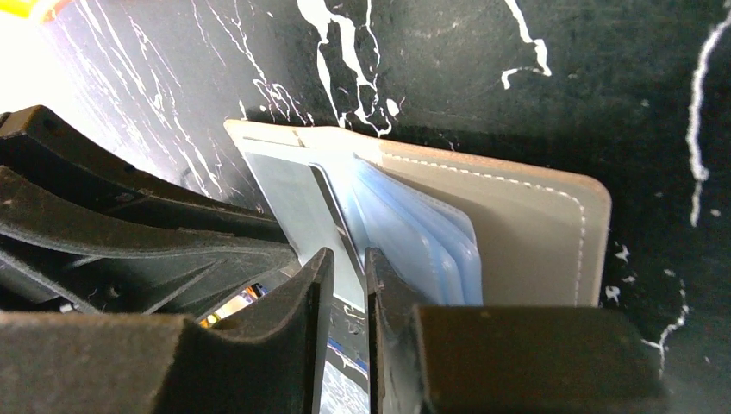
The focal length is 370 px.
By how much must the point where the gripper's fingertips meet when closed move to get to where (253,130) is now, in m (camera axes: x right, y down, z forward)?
(-0.041, -0.053, 0.014)

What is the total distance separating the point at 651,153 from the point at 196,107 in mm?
206

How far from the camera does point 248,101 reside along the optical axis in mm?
159

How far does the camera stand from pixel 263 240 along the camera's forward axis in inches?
7.22

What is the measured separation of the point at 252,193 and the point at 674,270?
7.88 inches

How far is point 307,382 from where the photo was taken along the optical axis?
0.097m

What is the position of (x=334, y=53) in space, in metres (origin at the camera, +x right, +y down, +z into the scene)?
(-0.009, -0.045, 0.107)

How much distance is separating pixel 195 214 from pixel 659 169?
0.175 meters

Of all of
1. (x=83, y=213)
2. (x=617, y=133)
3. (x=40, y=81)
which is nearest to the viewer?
(x=617, y=133)

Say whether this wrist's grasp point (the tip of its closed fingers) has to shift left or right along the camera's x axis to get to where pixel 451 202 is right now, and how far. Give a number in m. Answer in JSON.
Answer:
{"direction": "right", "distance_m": 0.031}

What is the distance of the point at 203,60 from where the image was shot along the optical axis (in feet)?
0.543

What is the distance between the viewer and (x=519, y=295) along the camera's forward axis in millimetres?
106

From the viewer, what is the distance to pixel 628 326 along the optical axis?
0.034 m

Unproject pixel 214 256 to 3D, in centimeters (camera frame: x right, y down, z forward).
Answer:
(-6.9, 2.1, 16.9)

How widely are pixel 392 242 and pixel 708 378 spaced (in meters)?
0.087

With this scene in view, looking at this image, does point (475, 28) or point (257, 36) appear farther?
point (257, 36)

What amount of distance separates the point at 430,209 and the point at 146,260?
0.122 m

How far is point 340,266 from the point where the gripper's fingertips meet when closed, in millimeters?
28

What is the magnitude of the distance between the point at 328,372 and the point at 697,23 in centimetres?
39.9

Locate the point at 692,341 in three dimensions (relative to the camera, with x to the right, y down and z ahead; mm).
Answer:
(73, 29, 83)

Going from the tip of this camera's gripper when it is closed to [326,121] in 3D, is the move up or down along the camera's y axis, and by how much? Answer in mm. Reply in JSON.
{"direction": "up", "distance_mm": 49}

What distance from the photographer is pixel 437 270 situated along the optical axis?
0.118m

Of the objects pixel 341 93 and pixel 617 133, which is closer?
pixel 617 133

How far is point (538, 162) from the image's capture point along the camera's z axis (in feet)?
0.274

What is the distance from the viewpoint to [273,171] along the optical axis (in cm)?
16.7

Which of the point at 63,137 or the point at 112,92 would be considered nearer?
the point at 63,137

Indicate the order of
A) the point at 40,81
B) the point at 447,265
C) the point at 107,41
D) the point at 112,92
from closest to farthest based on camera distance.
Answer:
the point at 447,265 < the point at 107,41 < the point at 112,92 < the point at 40,81
